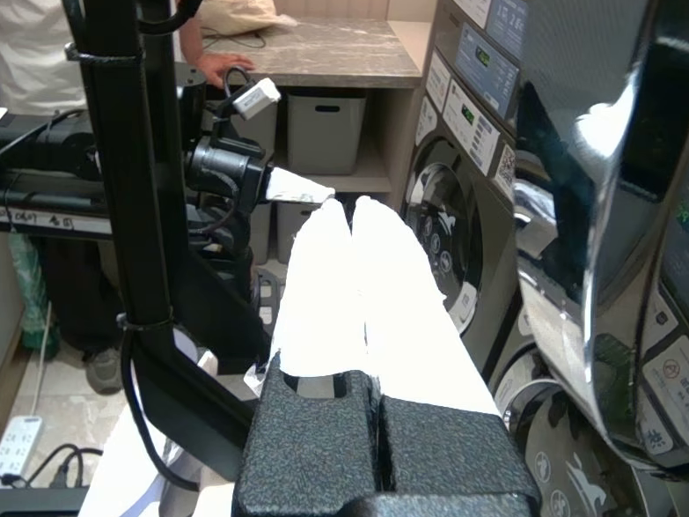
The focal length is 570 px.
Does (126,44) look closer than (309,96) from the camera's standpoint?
Yes

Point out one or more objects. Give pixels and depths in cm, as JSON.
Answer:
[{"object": "person", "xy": [19, 11], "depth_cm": 114.9}, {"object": "stone counter", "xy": [327, 50], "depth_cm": 178.0}]

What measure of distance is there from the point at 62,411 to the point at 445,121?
130.2cm

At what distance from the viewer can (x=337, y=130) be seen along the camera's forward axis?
6.122 ft

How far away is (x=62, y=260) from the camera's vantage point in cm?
149.0

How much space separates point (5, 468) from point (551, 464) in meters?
1.288

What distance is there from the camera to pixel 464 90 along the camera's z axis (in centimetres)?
131.6

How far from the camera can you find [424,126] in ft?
5.177

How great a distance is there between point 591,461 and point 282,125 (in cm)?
132.5

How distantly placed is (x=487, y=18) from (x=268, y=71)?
66.3cm

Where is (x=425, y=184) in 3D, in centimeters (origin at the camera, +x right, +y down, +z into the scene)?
(21.8, -20.7, 160.6)

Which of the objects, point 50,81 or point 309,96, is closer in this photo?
point 50,81

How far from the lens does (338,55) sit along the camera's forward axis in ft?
5.729

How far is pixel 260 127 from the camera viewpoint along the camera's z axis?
171.2 centimetres

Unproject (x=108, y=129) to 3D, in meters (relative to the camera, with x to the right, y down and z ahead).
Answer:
(-0.080, -0.044, 0.187)

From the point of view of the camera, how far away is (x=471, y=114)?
129.0 cm

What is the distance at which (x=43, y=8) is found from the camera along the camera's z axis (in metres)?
1.149

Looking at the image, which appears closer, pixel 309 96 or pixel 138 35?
pixel 138 35
